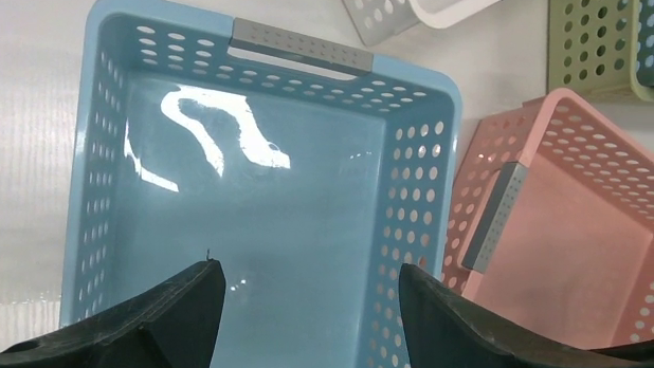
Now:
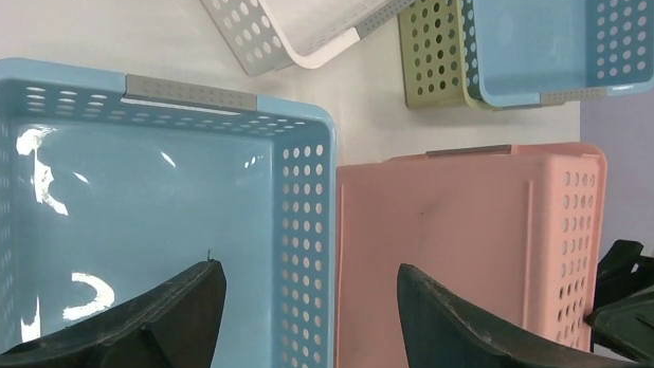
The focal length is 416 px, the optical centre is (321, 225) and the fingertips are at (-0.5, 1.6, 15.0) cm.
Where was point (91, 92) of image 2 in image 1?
[198, 36]
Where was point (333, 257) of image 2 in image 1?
[442, 254]
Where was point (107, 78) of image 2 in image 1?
[215, 21]
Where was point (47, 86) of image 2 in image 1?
[155, 25]
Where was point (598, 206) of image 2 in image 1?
out of view
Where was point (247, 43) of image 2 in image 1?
[367, 5]
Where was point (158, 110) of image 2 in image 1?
[266, 68]
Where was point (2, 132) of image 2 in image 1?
[114, 79]
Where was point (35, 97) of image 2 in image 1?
[147, 43]
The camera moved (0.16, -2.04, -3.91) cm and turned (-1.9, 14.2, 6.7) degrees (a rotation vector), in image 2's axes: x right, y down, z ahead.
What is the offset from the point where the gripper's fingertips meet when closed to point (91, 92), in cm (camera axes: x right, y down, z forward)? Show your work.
In image 1: (198, 36)
Lens distortion: small
With the camera's turn undone = (198, 36) rotated by (1.9, -14.2, -6.7) degrees = (45, 19)
Disparity in y = 19 - 92 = -73 px
Pixels from centre = 19 - 225 = -206 px
Depth = (focal length × move down - pixels from centre × move ahead) / disparity = (416 × (-2.04) - (-206) × (-3.91)) / (-73) = (-848.64 - 805.46) / (-73) = -1654.1 / (-73) = 22.7 cm
Right of the camera = (x - centre x) × depth / focal length = (91 - 321) × 22.7 / 416 = -12.6 cm
Down from the camera = (y - centre y) × depth / focal length = (92 - 225) × 22.7 / 416 = -7.3 cm
Offset = (right, down, depth) - fingertips = (-12.6, -7.3, 22.7) - (-0.5, 1.6, 15.0) = (-12.1, -8.9, 7.7) cm
Between the fingers? no
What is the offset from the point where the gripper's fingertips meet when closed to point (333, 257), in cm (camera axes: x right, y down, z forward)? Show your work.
In image 1: (442, 254)
Lens distortion: small
With the camera's turn undone = (442, 254) rotated by (1.9, -14.2, -6.7) degrees = (337, 231)
Disparity in y = 231 - 257 = -26 px
Pixels from centre = 231 - 225 = 6 px
Depth = (focal length × move down - pixels from centre × move ahead) / disparity = (416 × (-2.04) - 6 × (-3.91)) / (-26) = (-848.64 - (-23.46)) / (-26) = -825.18 / (-26) = 31.7 cm
Right of the camera = (x - centre x) × depth / focal length = (333 - 321) × 31.7 / 416 = 0.9 cm
Down from the camera = (y - centre y) × depth / focal length = (257 - 225) × 31.7 / 416 = 2.4 cm
Offset = (right, down, depth) - fingertips = (0.9, 2.4, 31.7) - (-0.5, 1.6, 15.0) = (1.4, 0.8, 16.7) cm
Between the fingers? no
